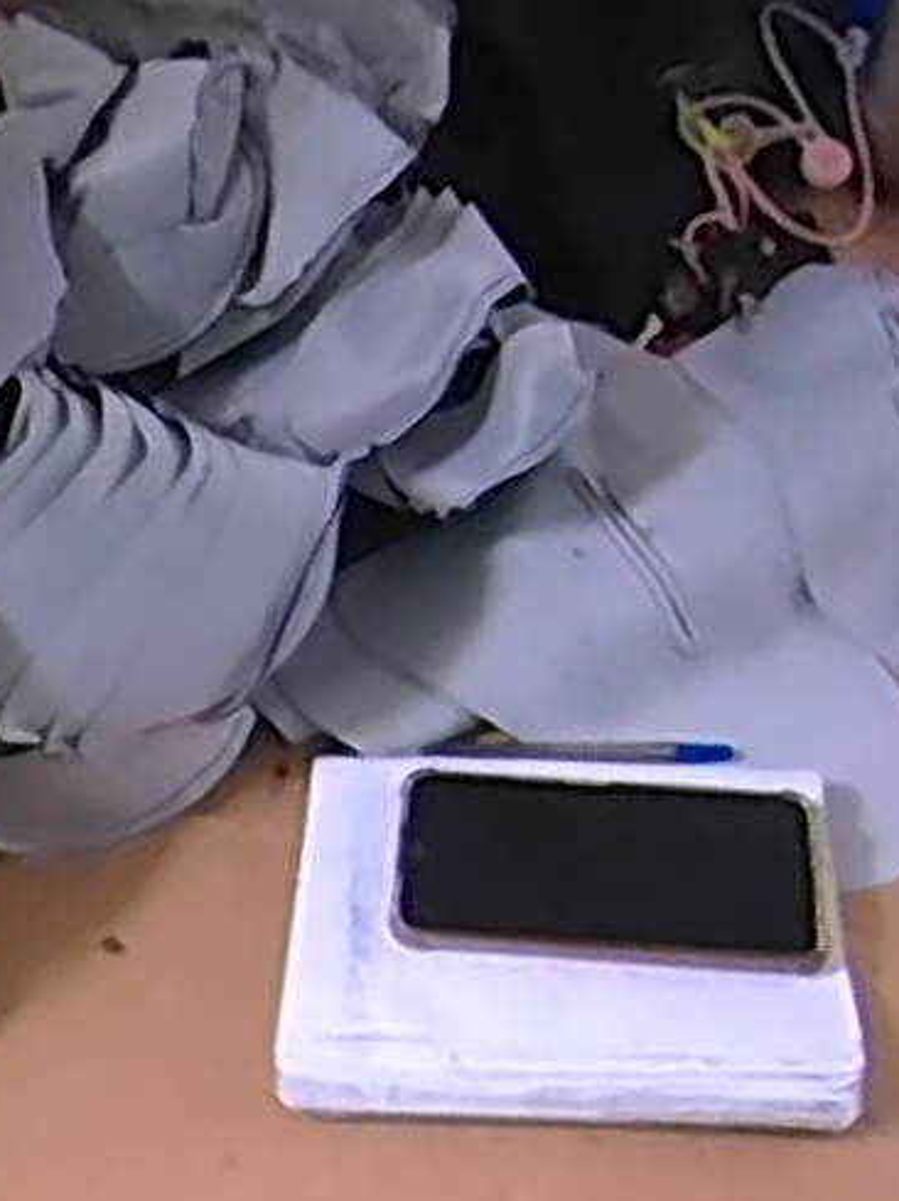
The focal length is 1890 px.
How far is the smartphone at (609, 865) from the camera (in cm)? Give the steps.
Opposite edges: (396, 860), (819, 885)
True span across the view ~ 16.3 cm
Span in the image = sqrt((819 - 396)**2 + (885 - 860)**2) = 424 px
Distance = focal length * true span / span in the image = 1890 * 16.3 / 424 = 72.7 cm
